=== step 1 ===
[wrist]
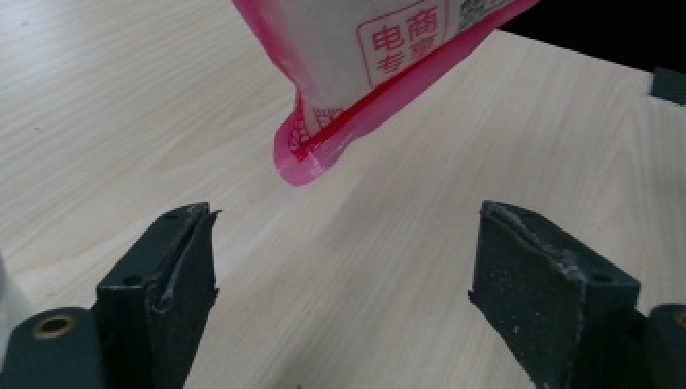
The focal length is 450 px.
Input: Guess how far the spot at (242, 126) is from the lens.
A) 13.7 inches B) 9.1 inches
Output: B
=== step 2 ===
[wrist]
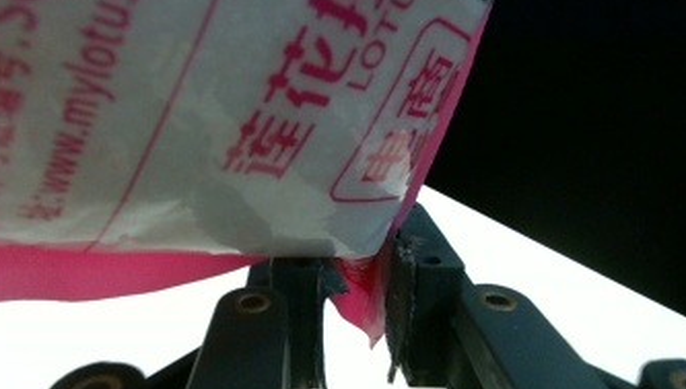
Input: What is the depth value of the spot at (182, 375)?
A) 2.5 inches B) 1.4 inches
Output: A
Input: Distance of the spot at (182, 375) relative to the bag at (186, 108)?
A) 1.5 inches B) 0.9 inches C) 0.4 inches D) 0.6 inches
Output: A
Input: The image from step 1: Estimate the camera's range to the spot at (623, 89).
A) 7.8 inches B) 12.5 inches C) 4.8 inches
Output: B
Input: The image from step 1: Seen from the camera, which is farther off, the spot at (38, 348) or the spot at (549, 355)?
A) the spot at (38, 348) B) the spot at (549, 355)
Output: B
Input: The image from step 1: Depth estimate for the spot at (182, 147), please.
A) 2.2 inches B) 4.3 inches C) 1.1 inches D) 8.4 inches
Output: D
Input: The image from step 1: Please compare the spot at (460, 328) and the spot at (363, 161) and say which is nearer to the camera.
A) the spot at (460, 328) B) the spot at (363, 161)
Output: A
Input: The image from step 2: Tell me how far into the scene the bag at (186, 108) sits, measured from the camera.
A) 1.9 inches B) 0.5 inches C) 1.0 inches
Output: A
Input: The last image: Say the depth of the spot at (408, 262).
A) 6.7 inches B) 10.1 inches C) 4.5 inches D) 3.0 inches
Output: D
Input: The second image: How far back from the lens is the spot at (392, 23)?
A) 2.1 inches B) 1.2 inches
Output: A
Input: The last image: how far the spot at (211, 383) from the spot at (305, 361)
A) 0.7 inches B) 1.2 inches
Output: B
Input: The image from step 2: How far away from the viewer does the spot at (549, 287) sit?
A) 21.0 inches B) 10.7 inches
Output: B
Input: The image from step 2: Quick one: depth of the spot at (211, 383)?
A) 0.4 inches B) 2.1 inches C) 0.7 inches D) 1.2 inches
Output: B
